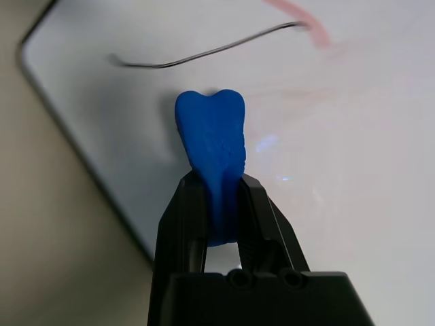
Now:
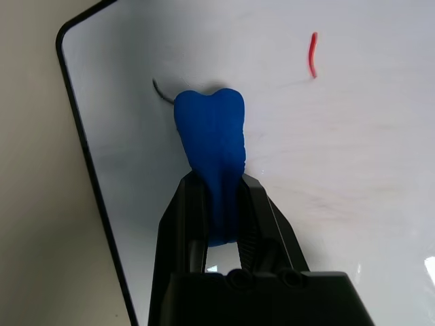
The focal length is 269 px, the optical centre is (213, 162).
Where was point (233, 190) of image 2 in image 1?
moved
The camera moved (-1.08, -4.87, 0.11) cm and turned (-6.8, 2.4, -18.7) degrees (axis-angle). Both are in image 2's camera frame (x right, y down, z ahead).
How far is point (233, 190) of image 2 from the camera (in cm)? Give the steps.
In image 1: it moved, so can't triangulate
Depth by eye ≈ 11.5 cm
